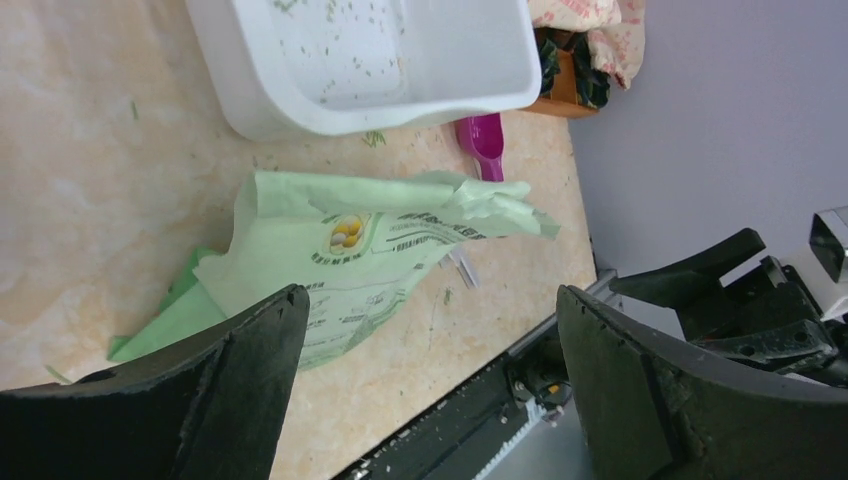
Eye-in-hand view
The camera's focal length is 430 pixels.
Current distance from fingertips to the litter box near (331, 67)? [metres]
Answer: 0.369
